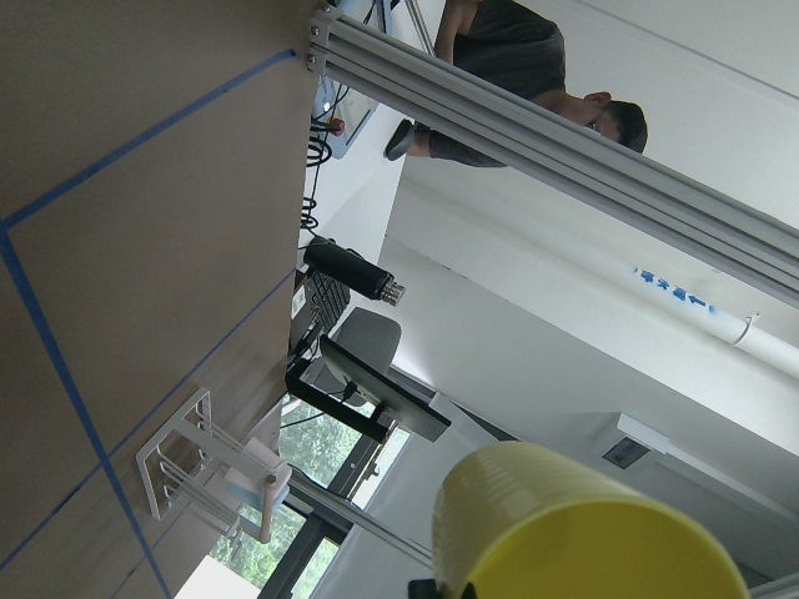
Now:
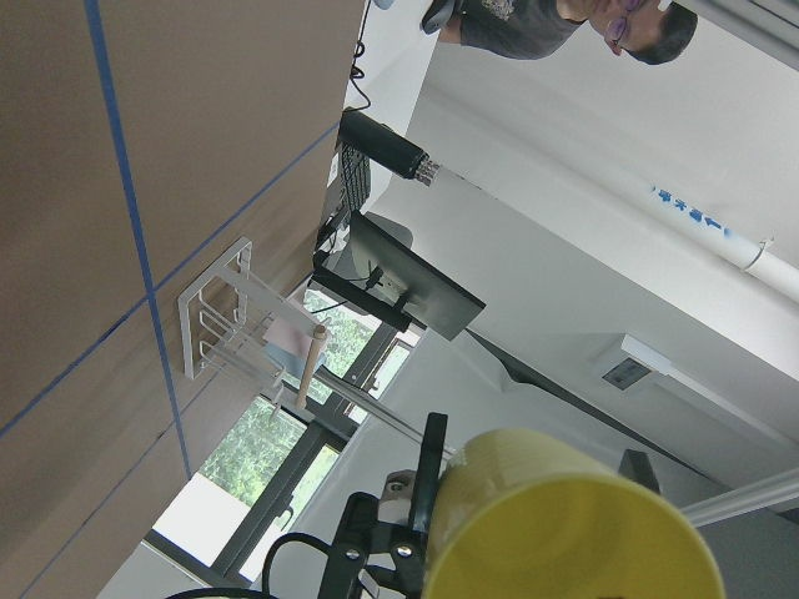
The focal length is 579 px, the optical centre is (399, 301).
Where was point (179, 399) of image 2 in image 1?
[148, 538]
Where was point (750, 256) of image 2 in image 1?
[738, 331]
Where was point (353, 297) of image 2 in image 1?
[331, 409]
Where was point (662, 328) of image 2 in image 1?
[656, 407]
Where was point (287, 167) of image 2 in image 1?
[242, 320]
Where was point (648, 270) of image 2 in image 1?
[636, 350]
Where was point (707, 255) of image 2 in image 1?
[694, 331]
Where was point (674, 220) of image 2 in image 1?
[658, 299]
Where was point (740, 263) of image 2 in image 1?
[729, 339]
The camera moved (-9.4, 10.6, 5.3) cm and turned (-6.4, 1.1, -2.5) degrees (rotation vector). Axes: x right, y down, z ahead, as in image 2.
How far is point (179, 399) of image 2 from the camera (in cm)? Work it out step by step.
In image 1: (148, 538)
Lens distortion: small
Without the rotation = (148, 538) rotated by (6.4, -1.1, 2.5) degrees = (136, 456)
Parallax in y = 456 - 399 = 57 px
Pixels from centre = 456 - 301 = 155 px
Depth = (focal length * move down - pixels from centre * move ahead) / parallax = (579 * 10.6 - 155 * 5.3) / 57 = (6137.4 - 821.5) / 57 = 5315.9 / 57 = 93.3 cm
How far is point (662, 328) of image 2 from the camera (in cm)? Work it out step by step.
In image 1: (656, 407)
Lens distortion: small
Without the rotation = (656, 407) rotated by (6.4, -1.1, 2.5) degrees = (636, 351)
Parallax in x = 636 - 662 = -26 px
Pixels from centre = 636 - 399 = 237 px
Depth = (focal length * move right - pixels from centre * move ahead) / parallax = (579 * (-9.4) - 237 * 5.3) / (-26) = (-5442.6 - 1256.1) / (-26) = -6698.7 / (-26) = 257.6 cm
